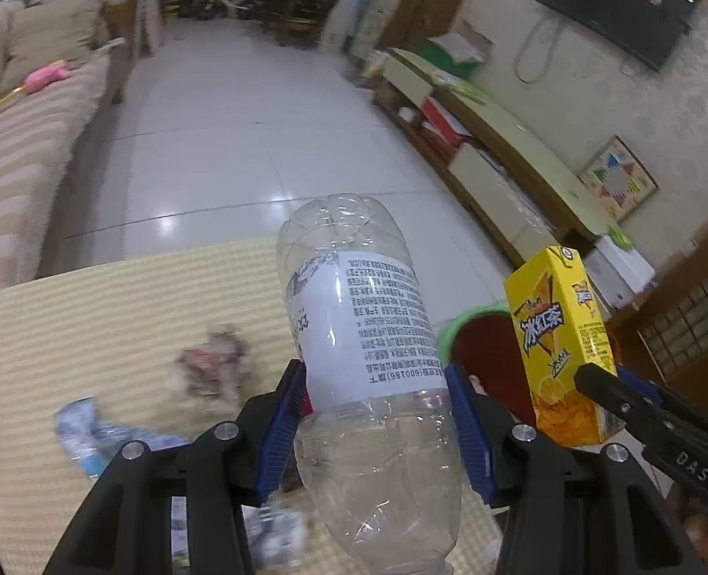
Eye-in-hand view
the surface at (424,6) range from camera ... 1571mm
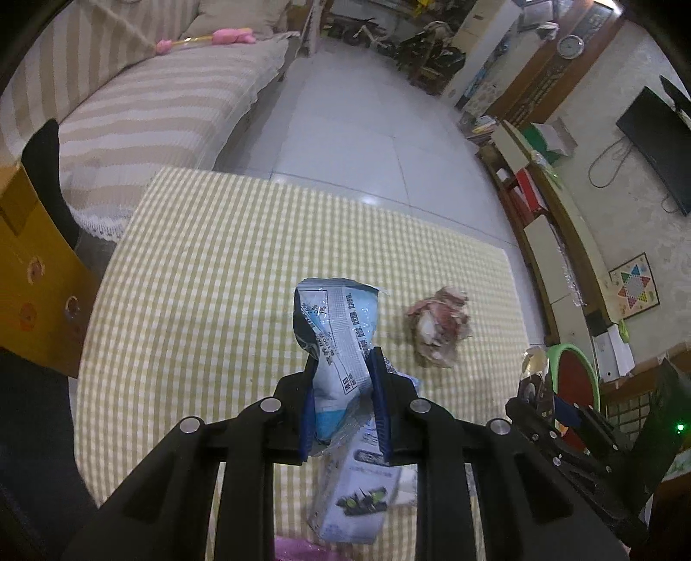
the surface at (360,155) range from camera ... 1112mm
